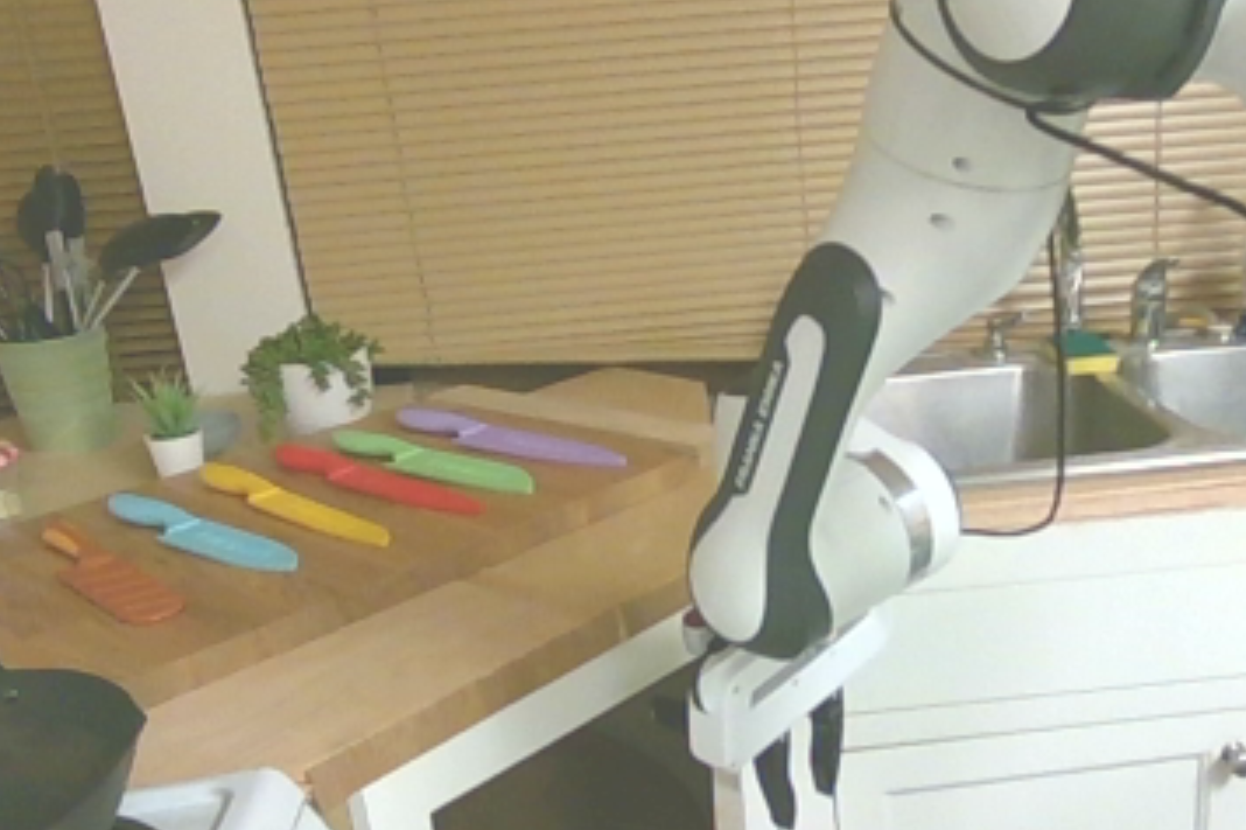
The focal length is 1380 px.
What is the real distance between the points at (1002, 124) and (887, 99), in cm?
6.2
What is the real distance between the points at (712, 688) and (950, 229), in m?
0.370
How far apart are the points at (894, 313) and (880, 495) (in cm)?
15.8
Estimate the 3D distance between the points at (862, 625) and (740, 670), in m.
0.139
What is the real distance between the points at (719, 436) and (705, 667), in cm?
15.4
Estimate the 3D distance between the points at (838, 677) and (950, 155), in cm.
45.9
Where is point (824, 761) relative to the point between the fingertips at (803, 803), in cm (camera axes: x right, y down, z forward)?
1.6, -3.2, 0.1
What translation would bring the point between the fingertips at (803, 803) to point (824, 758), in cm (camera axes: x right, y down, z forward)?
1.6, -3.5, -0.1
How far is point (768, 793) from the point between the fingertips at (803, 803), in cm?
4.9
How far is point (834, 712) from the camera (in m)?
1.038
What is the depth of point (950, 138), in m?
0.651
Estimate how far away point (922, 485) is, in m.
0.840
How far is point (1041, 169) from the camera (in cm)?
66.3
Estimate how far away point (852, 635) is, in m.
1.018
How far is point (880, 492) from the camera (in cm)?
82.5
